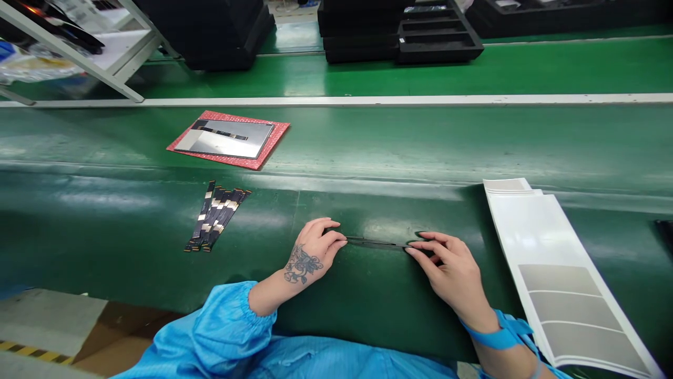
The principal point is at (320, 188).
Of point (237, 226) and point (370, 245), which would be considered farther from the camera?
point (237, 226)

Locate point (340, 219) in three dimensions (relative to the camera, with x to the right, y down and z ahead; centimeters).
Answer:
(3.8, 7.9, 31.0)

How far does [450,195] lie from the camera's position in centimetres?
31.1

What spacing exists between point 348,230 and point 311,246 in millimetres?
90

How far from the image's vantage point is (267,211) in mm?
333

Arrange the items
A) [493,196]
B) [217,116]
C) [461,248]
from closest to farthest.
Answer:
[461,248], [493,196], [217,116]

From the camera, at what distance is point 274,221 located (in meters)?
0.324

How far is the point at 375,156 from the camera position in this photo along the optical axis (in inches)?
14.65

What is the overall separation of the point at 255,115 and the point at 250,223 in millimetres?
409

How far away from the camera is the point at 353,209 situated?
0.315 meters

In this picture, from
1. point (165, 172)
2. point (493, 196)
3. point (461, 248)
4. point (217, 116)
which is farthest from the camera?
point (217, 116)

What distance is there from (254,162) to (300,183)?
14.2 cm

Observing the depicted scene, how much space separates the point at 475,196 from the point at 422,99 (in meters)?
0.349

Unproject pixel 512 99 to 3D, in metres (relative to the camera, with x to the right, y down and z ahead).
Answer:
(0.466, -0.285, 0.397)

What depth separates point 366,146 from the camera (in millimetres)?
386

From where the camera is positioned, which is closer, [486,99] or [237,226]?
[237,226]

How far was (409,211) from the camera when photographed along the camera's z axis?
305 millimetres

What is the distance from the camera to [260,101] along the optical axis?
19.37 inches

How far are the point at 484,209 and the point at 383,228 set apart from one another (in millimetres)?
187

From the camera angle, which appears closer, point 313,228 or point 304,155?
point 313,228

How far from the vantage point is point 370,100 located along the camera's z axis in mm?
441

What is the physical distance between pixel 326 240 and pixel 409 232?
0.156 m

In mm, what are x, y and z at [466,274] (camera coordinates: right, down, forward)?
(188, 147, 210)
